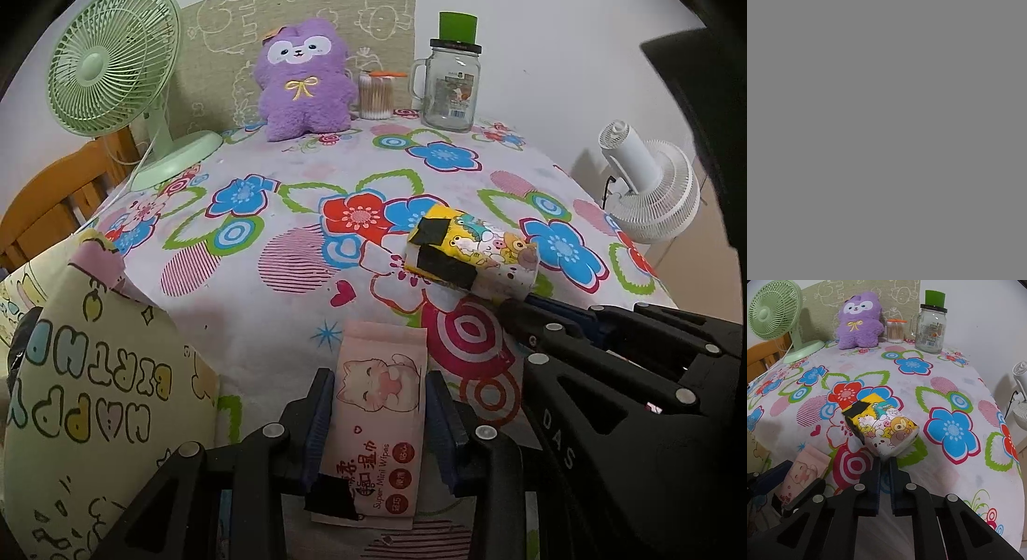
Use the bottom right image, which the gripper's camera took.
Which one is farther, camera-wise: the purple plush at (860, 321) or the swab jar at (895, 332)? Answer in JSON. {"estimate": "swab jar"}
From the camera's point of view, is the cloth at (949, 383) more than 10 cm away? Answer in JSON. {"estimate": true}
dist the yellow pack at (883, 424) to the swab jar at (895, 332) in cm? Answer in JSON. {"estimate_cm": 35.2}
